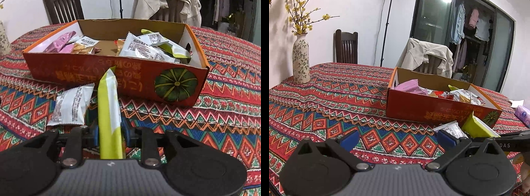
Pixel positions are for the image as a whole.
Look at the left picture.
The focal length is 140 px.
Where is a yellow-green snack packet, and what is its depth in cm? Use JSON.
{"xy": [109, 103], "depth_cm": 13.1}
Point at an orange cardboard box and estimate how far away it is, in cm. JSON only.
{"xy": [92, 73], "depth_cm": 20.4}
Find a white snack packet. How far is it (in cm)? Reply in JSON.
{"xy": [72, 104], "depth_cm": 17.5}
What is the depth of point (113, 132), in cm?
10.7
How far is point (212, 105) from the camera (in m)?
0.179
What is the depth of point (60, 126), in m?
0.179
